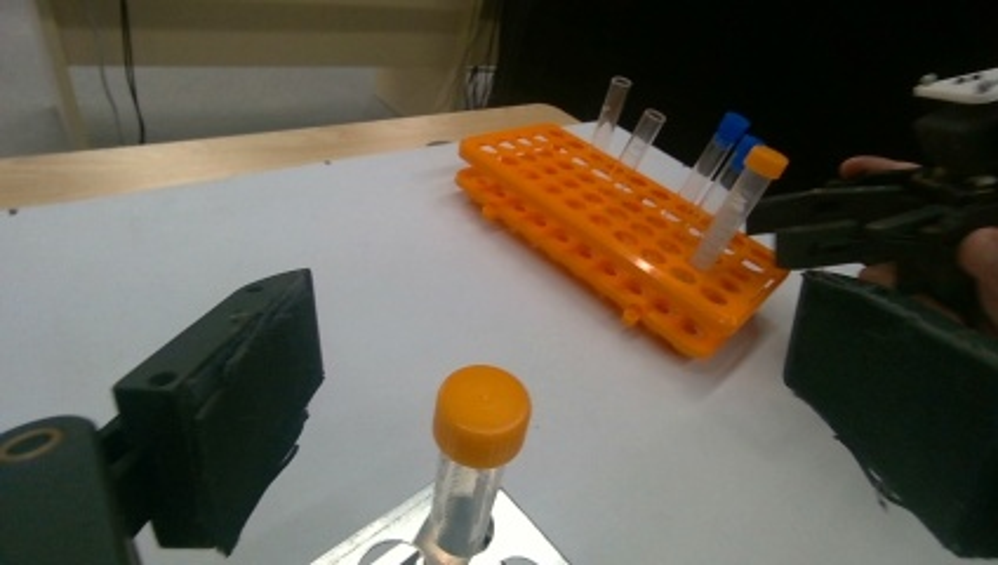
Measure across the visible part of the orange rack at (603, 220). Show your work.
Physical size ~ 23.8 cm
Opposite edges: (462, 147), (750, 317)
Apparent size = sqrt((750 - 462)**2 + (317 - 147)**2) = 334 px
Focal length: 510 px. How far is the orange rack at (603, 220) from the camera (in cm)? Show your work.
Depth = focal length * physical size / apparent size = 510 * 23.8 / 334 = 36.3 cm
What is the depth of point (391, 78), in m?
2.188
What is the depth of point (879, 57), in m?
0.900
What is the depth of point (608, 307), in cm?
36.1
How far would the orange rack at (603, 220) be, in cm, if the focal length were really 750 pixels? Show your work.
Depth = focal length * physical size / apparent size = 750 * 23.8 / 334 = 53.4 cm
